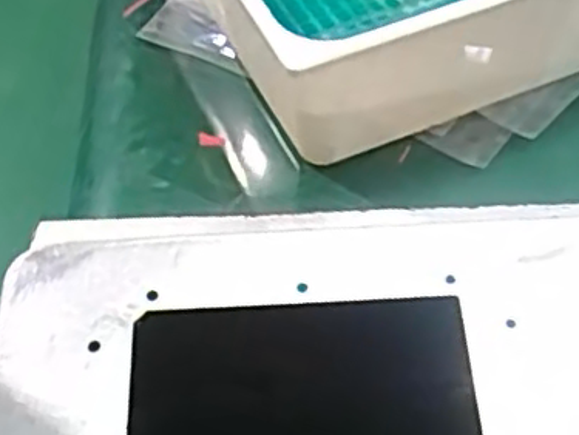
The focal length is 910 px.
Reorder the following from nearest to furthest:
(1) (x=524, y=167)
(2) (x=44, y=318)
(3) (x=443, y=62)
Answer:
(2) (x=44, y=318) → (3) (x=443, y=62) → (1) (x=524, y=167)

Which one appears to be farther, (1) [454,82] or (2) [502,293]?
(1) [454,82]

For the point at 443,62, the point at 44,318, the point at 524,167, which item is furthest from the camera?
the point at 524,167

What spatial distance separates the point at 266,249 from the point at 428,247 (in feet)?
0.23

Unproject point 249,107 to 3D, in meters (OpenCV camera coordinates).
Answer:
(-0.025, -0.071, 0.585)

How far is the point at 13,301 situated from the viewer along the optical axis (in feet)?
1.19

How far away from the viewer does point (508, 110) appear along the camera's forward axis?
58.1 cm

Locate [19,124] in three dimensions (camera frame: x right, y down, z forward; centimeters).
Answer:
(-52.7, -18.3, 180.7)

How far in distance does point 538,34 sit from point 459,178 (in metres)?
0.10

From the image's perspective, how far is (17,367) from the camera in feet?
1.14

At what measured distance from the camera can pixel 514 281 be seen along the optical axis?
1.208 feet

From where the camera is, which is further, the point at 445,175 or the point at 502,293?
the point at 445,175

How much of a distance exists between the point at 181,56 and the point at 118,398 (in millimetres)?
327

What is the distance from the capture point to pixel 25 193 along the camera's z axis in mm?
1793

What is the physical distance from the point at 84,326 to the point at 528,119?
33.6cm

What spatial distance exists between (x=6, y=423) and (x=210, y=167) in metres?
0.26

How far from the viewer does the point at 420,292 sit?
363 millimetres

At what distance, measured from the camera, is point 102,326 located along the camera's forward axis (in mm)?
356

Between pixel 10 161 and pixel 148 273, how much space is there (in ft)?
5.00

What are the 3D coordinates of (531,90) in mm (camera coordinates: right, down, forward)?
(159, -83, 587)

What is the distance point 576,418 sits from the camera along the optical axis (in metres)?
0.33

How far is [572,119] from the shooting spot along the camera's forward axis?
57.3cm
